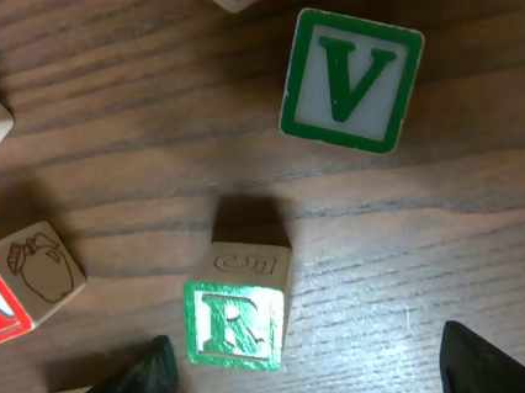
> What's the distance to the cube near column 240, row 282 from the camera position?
11.8 cm
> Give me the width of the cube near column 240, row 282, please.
2.9 cm
